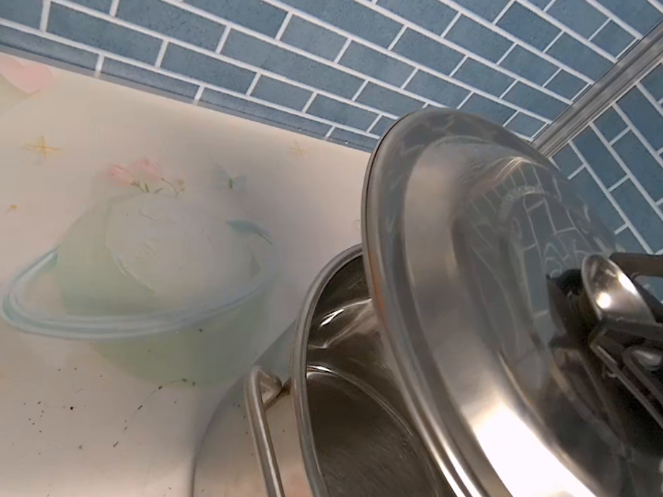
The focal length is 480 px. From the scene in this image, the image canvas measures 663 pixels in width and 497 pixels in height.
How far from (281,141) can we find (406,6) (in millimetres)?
219

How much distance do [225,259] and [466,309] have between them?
32.8 cm

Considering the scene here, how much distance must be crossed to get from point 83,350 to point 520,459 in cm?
30.8

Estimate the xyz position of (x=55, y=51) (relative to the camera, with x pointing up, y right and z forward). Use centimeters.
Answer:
(20.2, -30.6, 50.8)

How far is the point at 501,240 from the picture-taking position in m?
0.231

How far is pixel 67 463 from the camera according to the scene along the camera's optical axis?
0.989 ft

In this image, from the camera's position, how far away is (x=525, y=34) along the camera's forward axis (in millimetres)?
725

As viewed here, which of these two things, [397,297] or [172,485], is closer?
[397,297]

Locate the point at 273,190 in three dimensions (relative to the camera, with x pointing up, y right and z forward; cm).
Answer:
(6.4, -7.4, 58.3)

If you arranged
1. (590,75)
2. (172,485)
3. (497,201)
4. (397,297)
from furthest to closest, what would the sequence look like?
(590,75) → (172,485) → (497,201) → (397,297)

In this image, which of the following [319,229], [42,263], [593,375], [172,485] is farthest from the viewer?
[319,229]

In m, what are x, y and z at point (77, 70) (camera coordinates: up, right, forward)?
(0.187, -0.289, 0.523)

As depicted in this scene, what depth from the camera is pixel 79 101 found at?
482 millimetres

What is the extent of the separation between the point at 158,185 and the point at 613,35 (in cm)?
70.8

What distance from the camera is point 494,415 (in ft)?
0.574

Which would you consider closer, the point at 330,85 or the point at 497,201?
the point at 497,201

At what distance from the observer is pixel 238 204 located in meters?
0.533

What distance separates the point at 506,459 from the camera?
169 millimetres

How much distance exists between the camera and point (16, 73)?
17.95 inches

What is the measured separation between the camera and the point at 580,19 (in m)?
0.736

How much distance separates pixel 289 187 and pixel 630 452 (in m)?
0.453

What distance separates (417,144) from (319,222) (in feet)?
1.184

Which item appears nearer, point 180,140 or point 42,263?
point 42,263
